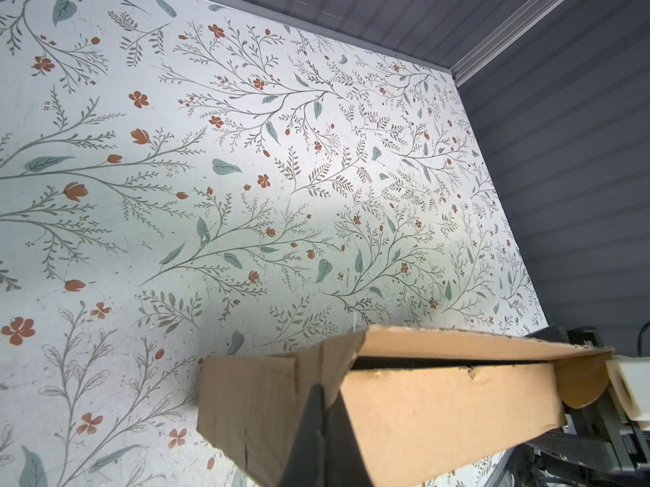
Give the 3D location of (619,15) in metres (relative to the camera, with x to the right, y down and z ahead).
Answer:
(0.567, -0.411, 0.530)

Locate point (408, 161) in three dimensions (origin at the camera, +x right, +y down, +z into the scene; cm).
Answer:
(15.4, -14.1, 50.5)

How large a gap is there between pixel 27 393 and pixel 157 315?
0.086 m

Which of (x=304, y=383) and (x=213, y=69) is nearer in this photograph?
(x=304, y=383)

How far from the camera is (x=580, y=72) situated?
0.584 meters

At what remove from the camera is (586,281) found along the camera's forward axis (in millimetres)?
627

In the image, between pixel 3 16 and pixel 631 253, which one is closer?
pixel 3 16

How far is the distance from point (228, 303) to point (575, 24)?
2.791 ft

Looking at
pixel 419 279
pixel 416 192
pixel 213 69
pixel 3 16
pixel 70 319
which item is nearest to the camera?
pixel 70 319

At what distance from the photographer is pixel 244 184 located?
0.315 m

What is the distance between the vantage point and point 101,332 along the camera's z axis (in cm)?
21.5

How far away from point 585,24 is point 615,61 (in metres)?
0.097

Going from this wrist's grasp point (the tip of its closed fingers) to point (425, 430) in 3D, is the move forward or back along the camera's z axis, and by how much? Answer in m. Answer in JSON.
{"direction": "forward", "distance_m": 0.041}

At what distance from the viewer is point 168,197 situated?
0.877 feet

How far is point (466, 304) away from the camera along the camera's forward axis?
1.603 ft

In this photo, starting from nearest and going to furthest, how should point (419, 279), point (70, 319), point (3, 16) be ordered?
point (70, 319)
point (3, 16)
point (419, 279)

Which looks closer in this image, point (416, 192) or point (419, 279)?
point (419, 279)

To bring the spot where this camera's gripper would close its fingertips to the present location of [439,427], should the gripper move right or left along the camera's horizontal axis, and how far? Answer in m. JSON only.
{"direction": "right", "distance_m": 0.060}

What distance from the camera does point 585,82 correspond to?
1.902 ft

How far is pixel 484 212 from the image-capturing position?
24.21 inches

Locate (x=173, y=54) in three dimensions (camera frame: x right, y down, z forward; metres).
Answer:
(-0.171, -0.200, 0.308)

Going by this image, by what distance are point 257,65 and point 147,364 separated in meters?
0.356

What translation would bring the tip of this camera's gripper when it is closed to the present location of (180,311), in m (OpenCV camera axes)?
(-0.130, 0.007, 0.154)

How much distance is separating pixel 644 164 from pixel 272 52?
0.719 metres

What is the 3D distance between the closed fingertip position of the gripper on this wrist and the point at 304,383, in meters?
0.008

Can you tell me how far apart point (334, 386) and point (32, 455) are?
0.238 metres

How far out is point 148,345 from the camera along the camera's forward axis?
0.229 meters
